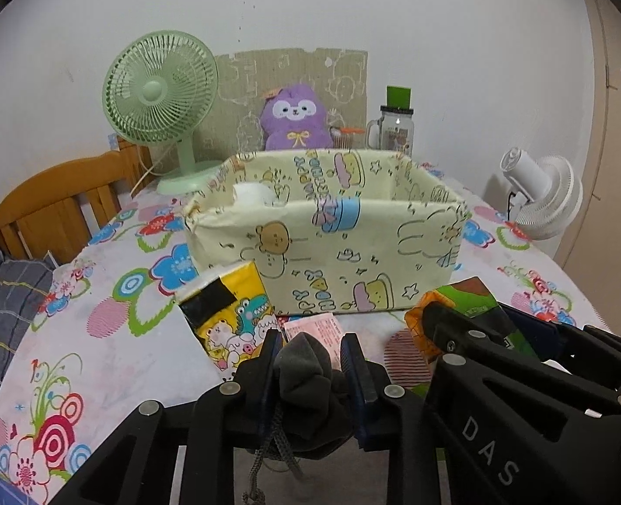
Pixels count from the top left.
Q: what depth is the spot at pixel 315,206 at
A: Estimated at 156 mm.
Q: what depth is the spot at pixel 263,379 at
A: Estimated at 81 mm.
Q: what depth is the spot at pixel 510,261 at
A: Estimated at 271 mm.
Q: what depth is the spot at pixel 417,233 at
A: Estimated at 168 mm.
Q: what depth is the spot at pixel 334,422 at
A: Estimated at 84 mm.
